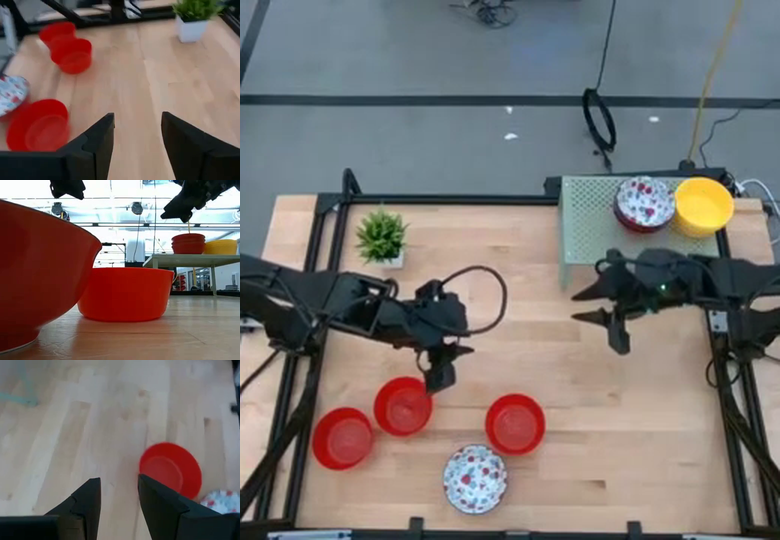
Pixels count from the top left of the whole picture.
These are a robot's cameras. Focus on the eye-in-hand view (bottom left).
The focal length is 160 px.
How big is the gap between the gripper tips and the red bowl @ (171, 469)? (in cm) 26.7 cm
